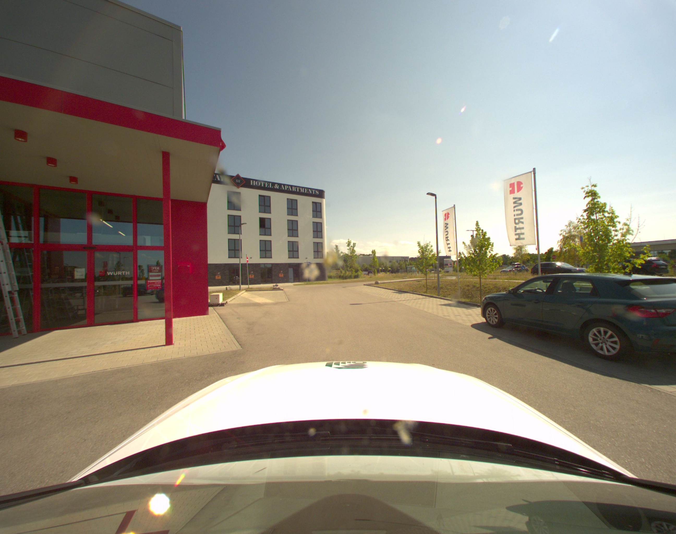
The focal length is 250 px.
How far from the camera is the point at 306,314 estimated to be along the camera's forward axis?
28.8 feet

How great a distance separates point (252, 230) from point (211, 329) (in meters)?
30.4

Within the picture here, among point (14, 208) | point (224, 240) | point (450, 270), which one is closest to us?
point (14, 208)

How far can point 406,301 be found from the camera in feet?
41.7

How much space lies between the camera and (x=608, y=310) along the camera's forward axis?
4.15 metres

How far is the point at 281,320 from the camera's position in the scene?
7712 millimetres

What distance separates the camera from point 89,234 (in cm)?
750

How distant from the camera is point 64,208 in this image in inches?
361

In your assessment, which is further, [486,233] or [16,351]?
[486,233]

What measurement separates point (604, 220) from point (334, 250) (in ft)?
138

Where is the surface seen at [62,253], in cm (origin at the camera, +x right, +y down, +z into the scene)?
(-806, -36, 728)

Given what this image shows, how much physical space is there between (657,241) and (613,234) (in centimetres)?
7842

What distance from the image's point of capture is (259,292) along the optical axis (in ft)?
64.3

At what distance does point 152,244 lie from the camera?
27.2ft

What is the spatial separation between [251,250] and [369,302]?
87.1 feet

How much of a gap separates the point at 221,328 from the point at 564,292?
8072 millimetres

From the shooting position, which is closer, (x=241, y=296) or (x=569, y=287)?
(x=569, y=287)

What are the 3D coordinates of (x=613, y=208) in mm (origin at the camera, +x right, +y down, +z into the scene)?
(10817, -2245, 10119)

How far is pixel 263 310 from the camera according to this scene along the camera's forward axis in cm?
1020

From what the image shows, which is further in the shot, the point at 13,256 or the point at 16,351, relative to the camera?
the point at 13,256

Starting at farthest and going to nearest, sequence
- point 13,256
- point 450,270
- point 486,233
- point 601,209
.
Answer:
1. point 450,270
2. point 486,233
3. point 601,209
4. point 13,256

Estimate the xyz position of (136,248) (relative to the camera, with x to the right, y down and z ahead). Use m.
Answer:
(-6.57, -0.55, 8.07)

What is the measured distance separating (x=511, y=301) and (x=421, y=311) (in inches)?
142
